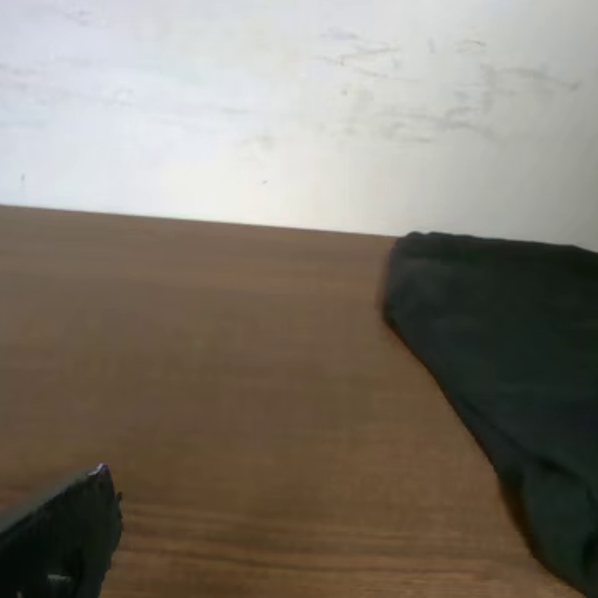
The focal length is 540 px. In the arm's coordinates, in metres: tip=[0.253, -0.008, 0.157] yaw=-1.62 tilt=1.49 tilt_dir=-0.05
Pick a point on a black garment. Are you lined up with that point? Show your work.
Black garment: at (578, 346)
Where the gripper would land if it went straight down: below the picture
Offset right in the picture ≈ 0.183 m
Offset up in the picture ≈ 0.297 m
Picture right, in the arm's axes = (cos(yaw), sin(yaw)) = (cos(-1.62), sin(-1.62)) = (-0.049, -0.999)
Picture up, in the arm's axes = (-sin(yaw), cos(yaw)) = (0.999, -0.049)
Move = offset right × picture right + offset up × picture up = 0.183 × (-0.049, -0.999) + 0.297 × (0.999, -0.049) = (0.288, -0.197) m
New position = tip + move = (0.253, -0.008) + (0.288, -0.197) = (0.541, -0.205) m
Length of the move = √(0.288² + (-0.197)²) = 0.349 m
Lined up (within 0.02 m)? 0.349 ≥ 0.02, so no
